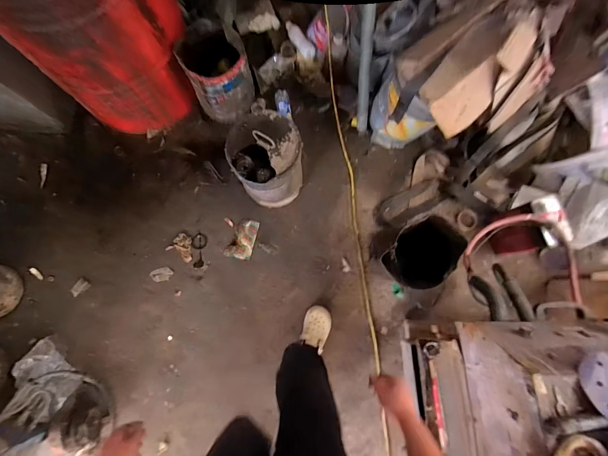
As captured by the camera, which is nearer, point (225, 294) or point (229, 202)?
point (225, 294)

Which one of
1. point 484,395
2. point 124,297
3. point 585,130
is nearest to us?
point 484,395

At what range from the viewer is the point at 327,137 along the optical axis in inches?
55.88

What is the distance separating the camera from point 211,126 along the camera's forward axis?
137.9cm

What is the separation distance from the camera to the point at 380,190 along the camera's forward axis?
1.346m

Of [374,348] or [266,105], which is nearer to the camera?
[374,348]

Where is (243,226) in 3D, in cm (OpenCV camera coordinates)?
(-26.2, -0.8, 133.4)

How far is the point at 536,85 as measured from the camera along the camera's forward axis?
3.413ft

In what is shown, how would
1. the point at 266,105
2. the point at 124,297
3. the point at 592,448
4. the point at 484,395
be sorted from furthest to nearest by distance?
the point at 266,105, the point at 124,297, the point at 484,395, the point at 592,448

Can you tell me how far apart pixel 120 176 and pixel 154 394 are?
0.903 meters

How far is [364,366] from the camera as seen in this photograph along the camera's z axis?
48.79 inches

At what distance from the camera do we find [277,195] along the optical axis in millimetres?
1187

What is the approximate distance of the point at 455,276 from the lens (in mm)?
1277

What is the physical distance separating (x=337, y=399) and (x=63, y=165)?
59.43 inches

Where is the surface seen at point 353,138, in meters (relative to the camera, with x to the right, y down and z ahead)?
(0.226, -0.405, 1.400)

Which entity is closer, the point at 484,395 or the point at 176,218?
the point at 484,395

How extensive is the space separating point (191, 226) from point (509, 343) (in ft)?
3.840

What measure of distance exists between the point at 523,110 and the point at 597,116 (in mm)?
207

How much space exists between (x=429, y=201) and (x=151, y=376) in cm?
133.4

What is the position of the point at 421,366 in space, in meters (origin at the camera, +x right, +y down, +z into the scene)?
(0.332, 0.392, 0.872)

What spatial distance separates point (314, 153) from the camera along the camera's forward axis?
55.34 inches

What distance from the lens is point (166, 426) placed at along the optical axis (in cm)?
116.2

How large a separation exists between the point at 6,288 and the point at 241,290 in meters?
0.854
